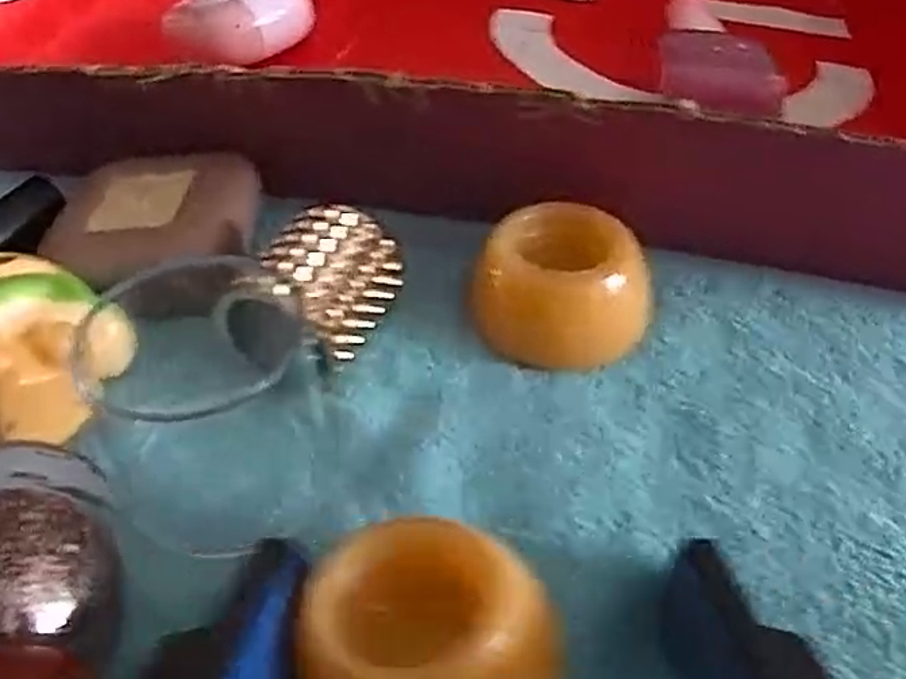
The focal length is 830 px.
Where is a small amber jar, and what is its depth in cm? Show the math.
Pixel: (425, 640)
Endpoints: (296, 647), (561, 647)
Apparent size = 561 − 296 = 265 px
Physical size ≈ 3.5 cm
Distance from the camera = focal length × physical size / apparent size = 830 × 3.5 / 265 = 11.0 cm
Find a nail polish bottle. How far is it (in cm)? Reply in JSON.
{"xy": [710, 68], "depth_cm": 21.8}
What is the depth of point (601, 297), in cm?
15.4
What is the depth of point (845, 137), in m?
0.14
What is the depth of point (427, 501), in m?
0.14
